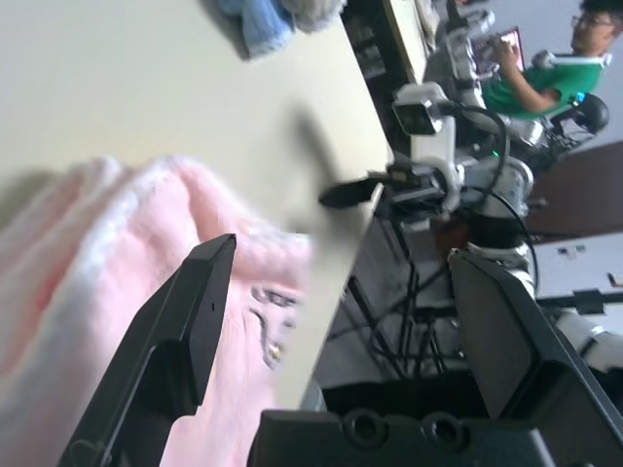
- Distance of pixel (x=489, y=178) from the lens (cm)?
- 44.8 cm
- Locate any towel with one point. (Use "N/A" if it's out of view.)
- (x=108, y=293)
- distance camera pixel (x=491, y=197)
[cm]
- 45.6 cm
